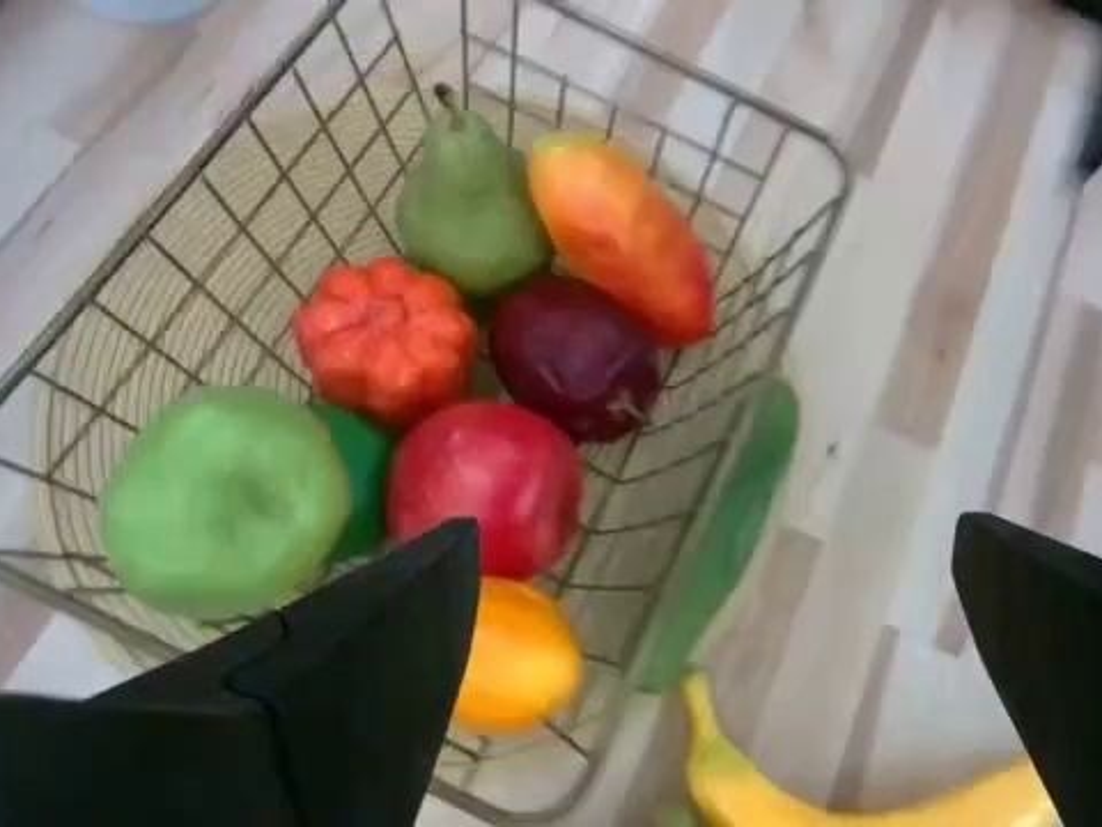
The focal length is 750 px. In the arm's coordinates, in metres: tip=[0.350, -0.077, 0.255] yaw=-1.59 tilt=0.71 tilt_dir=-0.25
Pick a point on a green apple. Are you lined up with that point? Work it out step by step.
Green apple: at (223, 497)
Spot straight below the gripper: (568, 644)
Error right in the picture ≈ -0.121 m
Error up in the picture ≈ 0.038 m
Picture right, in the arm's axes = (cos(yaw), sin(yaw)) = (cos(-1.59), sin(-1.59)) = (-0.019, -1.000)
Picture up, in the arm's axes = (-sin(yaw), cos(yaw)) = (1.000, -0.019)
Move = error right × picture right + error up × picture up = -0.121 × (-0.019, -1.000) + 0.038 × (1.000, -0.019) = (0.040, 0.120) m
Target = tip + move = (0.350, -0.077) + (0.040, 0.120) = (0.390, 0.043) m
Distance to move = √(0.040² + 0.120²) = 0.126 m
Lined up (within 0.02 m)? 0.126 ≥ 0.02, so no
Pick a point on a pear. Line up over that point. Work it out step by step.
Pear: at (467, 212)
Spot straight below the gripper: (568, 644)
Error right in the picture ≈ -0.059 m
Error up in the picture ≈ 0.185 m
Picture right, in the arm's axes = (cos(yaw), sin(yaw)) = (cos(-1.59), sin(-1.59)) = (-0.019, -1.000)
Picture up, in the arm's axes = (-sin(yaw), cos(yaw)) = (1.000, -0.019)
Move = error right × picture right + error up × picture up = -0.059 × (-0.019, -1.000) + 0.185 × (1.000, -0.019) = (0.186, 0.055) m
Target = tip + move = (0.350, -0.077) + (0.186, 0.055) = (0.536, -0.022) m
Distance to move = √(0.186² + 0.055²) = 0.194 m
Already lined up (within 0.02 m)? 0.194 ≥ 0.02, so no
